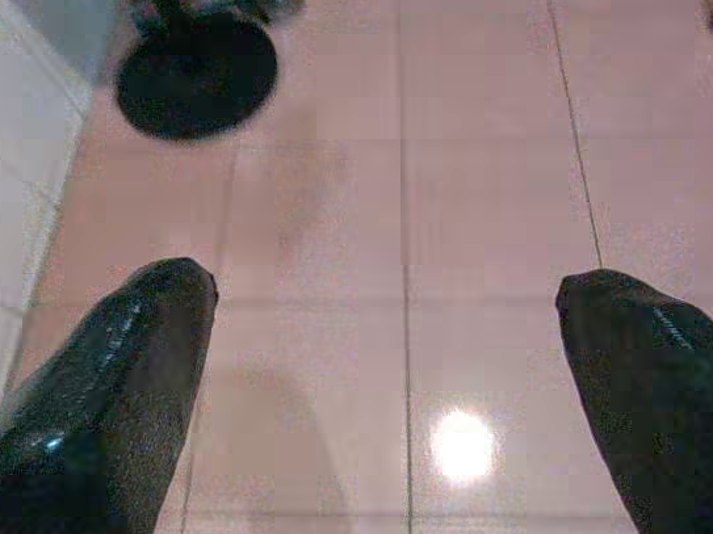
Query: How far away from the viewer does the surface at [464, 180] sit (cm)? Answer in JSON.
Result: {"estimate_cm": 92.0}
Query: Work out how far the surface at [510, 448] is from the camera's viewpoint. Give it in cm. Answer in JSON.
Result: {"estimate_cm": 72.9}
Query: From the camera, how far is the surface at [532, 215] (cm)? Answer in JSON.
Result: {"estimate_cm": 88.2}
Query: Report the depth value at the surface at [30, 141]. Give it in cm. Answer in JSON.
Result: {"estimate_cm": 84.6}
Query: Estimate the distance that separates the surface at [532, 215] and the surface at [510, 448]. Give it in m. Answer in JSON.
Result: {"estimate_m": 0.374}
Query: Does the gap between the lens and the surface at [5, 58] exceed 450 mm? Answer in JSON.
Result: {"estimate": true}
